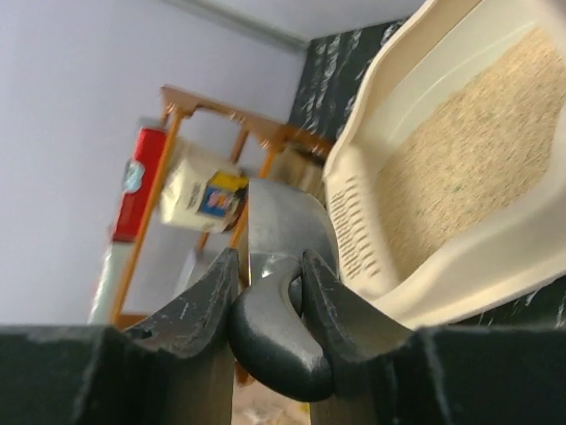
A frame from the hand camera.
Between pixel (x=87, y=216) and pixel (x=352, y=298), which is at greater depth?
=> pixel (x=87, y=216)
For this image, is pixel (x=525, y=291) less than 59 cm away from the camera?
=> yes
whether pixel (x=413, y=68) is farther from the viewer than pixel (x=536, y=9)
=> yes
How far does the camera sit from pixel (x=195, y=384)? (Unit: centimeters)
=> 6.1
